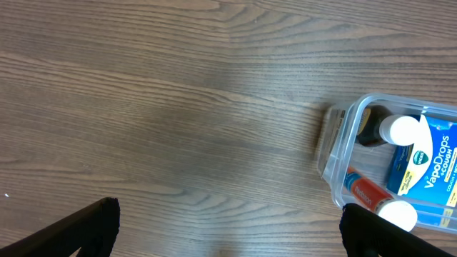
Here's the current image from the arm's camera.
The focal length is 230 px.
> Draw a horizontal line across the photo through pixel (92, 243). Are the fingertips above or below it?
Above.
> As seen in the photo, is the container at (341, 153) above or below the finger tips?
Above.
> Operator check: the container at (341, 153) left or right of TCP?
right
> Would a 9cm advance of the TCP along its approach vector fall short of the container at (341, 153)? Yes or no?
Yes.
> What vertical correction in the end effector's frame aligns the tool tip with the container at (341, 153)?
Down: 6.1cm.
